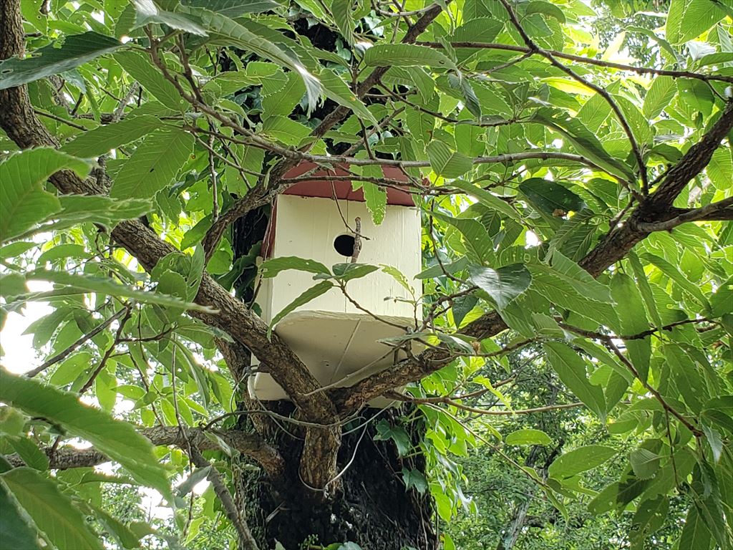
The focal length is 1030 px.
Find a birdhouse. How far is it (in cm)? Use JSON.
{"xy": [333, 312], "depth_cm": 121.3}
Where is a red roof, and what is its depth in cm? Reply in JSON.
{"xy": [343, 184], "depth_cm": 129.7}
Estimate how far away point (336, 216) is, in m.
1.324
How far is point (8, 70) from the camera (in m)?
0.815
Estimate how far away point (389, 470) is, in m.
1.428
